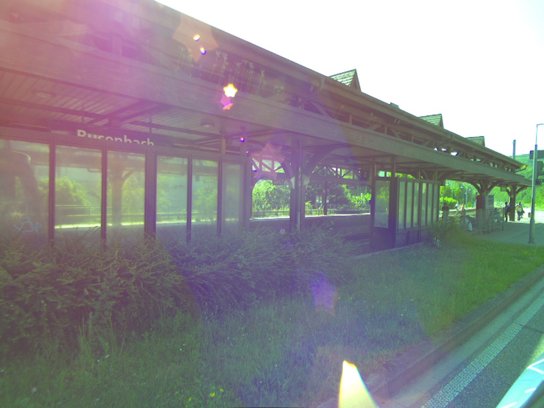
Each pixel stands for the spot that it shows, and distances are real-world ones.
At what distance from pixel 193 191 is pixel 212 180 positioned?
0.42 metres

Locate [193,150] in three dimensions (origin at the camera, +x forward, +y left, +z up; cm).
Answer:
(536, 125, 82)

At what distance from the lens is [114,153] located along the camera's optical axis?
14.8ft

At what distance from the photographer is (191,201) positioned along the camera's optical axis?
534cm

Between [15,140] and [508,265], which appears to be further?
[508,265]

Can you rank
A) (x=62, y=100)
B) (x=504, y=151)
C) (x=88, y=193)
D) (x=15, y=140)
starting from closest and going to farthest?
(x=15, y=140) → (x=88, y=193) → (x=62, y=100) → (x=504, y=151)

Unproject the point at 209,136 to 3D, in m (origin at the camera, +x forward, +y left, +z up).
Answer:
(7.59, 1.40, 1.48)

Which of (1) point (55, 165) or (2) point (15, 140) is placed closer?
(2) point (15, 140)

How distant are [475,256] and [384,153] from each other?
360 cm

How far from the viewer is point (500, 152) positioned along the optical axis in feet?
73.6

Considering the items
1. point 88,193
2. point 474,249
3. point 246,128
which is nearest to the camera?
point 88,193

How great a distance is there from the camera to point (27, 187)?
3861mm

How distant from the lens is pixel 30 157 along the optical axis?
3.91 m

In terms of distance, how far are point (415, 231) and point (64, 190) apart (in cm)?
1078

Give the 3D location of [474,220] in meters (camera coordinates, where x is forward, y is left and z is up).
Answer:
(15.17, -9.02, -0.70)

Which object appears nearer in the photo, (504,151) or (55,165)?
(55,165)

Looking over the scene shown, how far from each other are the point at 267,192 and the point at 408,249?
29.0 meters

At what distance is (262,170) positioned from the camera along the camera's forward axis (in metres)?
25.0

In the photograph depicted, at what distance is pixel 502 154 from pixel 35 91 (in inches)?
1063

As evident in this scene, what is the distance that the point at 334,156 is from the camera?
1120 centimetres

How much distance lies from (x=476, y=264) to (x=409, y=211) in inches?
161

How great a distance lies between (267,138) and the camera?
793 cm

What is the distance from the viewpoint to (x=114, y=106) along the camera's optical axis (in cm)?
509
